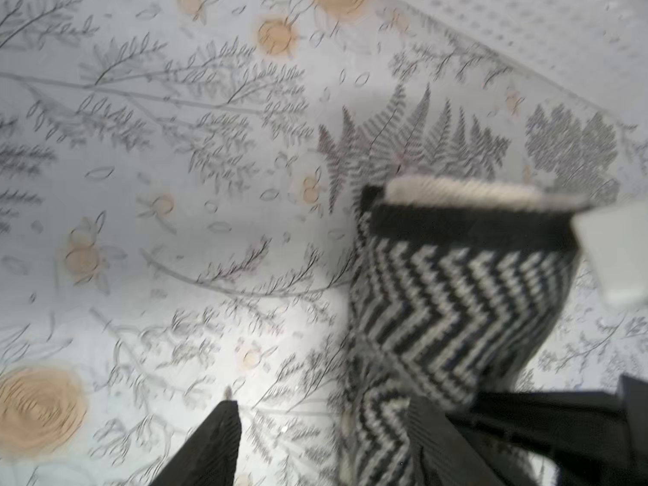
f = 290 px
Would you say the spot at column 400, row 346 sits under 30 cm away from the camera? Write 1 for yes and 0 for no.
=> 1
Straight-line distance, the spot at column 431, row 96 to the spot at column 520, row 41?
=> Roughly 8.6 cm.
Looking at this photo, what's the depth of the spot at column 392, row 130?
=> Roughly 18.6 cm.
